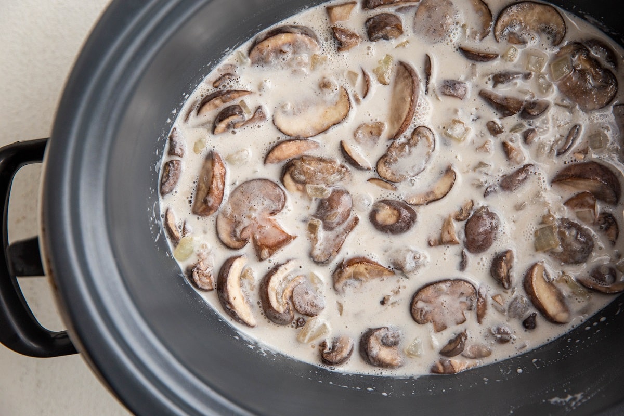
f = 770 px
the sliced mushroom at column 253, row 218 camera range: 41 cm.
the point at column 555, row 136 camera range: 41 cm.
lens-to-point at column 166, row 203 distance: 41 cm.
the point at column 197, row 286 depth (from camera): 41 cm.
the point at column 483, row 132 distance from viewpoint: 40 cm.
